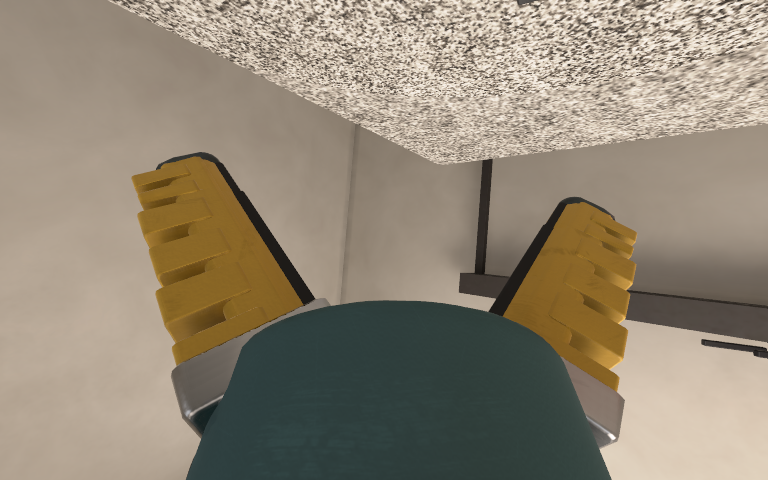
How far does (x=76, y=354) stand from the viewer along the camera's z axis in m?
1.36

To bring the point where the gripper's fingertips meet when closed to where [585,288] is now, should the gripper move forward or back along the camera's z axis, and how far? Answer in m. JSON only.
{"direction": "back", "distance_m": 0.040}

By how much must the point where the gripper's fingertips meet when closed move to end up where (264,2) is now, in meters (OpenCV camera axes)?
(-0.190, -0.360, 0.383)

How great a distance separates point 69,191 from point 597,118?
1903 mm

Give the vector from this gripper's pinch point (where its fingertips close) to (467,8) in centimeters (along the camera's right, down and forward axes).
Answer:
(12.2, -33.6, 36.2)

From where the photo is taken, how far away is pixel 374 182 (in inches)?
92.33

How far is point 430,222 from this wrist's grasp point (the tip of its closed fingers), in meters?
1.91

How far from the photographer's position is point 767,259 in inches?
43.64

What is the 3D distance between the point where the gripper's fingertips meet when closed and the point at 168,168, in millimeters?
70

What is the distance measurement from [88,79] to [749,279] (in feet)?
8.77

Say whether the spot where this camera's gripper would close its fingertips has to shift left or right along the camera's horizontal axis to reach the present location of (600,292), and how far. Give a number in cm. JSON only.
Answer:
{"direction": "right", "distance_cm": 4.9}

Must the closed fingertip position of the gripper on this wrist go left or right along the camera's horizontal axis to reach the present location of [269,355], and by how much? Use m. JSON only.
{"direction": "left", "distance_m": 0.020}

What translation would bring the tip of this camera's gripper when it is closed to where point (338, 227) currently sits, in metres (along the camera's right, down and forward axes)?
(-0.349, -0.084, 2.319)

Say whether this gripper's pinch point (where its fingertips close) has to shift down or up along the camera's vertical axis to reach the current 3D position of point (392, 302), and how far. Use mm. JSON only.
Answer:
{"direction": "down", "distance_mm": 20}

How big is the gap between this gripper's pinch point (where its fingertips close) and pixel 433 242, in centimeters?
188.8

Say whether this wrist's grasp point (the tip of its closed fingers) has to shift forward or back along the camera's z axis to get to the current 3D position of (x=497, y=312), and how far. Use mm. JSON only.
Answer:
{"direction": "back", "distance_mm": 45}

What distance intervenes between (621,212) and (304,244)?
5.848 ft

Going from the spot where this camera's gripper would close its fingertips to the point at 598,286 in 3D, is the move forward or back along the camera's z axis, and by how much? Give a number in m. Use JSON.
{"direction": "back", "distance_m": 0.039}

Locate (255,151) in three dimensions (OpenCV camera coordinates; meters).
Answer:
(-0.768, -0.529, 1.917)

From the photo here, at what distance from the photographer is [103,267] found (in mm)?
1411
